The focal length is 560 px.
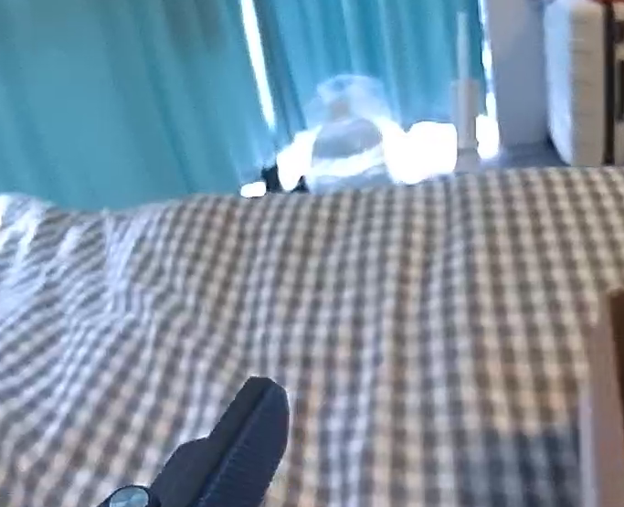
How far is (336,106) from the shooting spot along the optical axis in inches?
74.59

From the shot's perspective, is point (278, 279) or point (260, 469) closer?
point (260, 469)

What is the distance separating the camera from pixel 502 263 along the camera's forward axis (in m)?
0.39

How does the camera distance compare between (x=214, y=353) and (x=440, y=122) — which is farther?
(x=440, y=122)

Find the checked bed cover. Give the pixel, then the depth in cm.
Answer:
(287, 321), 42.2 cm

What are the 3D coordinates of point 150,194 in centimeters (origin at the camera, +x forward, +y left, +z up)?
(148.5, 44.4, 15.4)

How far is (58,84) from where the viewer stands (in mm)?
1135

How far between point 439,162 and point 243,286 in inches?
65.86

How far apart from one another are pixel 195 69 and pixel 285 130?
0.62 metres

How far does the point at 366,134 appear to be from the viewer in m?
1.62

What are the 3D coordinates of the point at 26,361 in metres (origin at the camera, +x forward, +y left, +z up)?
(0.378, 0.217, -0.078)

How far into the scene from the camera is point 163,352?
15.69 inches

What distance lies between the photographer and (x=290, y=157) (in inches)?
69.91

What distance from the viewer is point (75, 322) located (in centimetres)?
44.5

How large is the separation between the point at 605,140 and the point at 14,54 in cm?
168.1

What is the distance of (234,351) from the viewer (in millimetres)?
399

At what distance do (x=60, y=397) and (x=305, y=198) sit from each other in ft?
0.95

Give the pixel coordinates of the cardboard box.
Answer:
(611,485)

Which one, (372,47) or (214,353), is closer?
(214,353)
